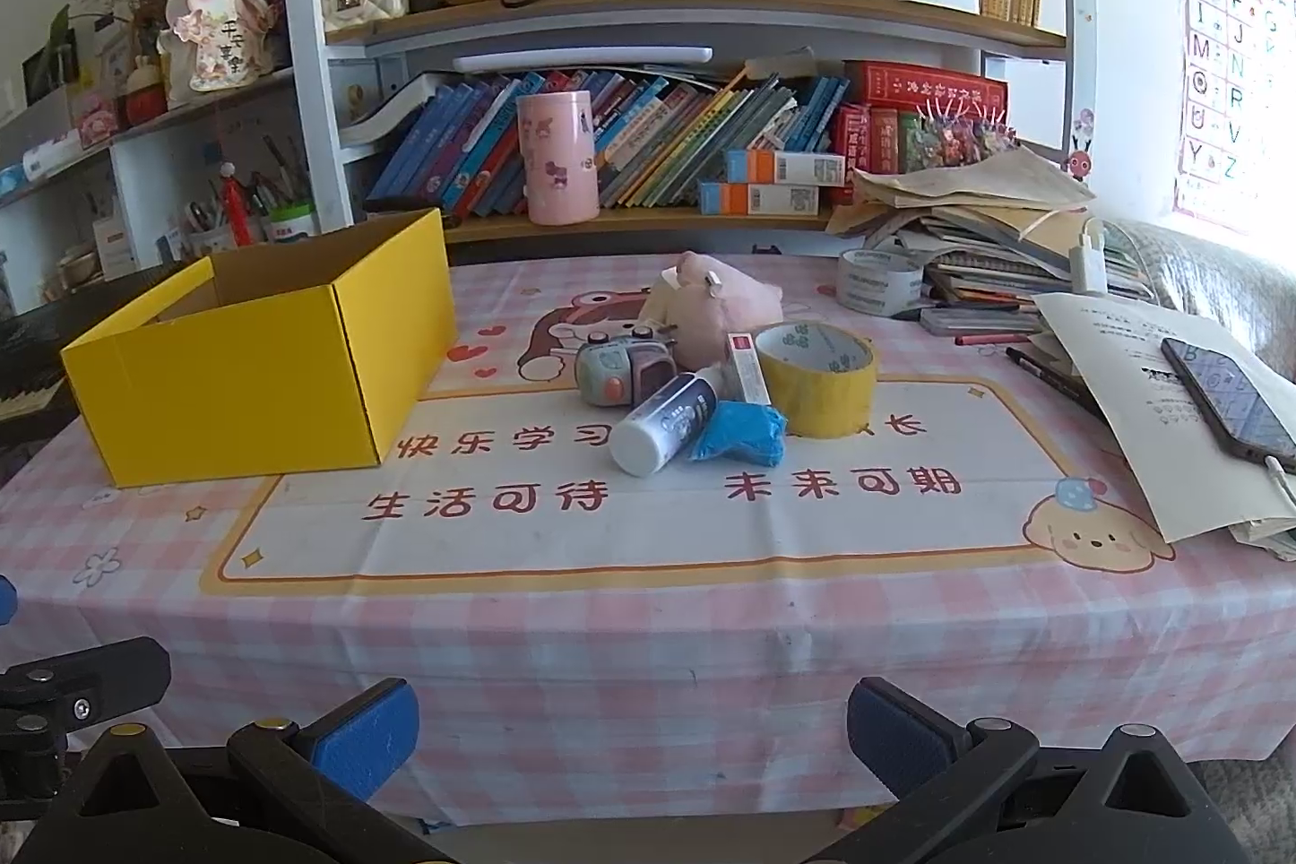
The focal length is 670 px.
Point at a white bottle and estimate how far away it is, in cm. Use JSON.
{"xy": [659, 427], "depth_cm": 34.8}
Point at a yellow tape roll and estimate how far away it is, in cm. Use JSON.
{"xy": [820, 377], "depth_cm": 37.1}
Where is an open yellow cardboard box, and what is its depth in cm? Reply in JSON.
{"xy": [268, 368], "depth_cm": 34.2}
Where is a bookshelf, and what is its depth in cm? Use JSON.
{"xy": [654, 28], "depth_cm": 70.0}
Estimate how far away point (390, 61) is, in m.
0.809
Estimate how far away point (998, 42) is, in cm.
58.9
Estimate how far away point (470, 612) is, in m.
0.287
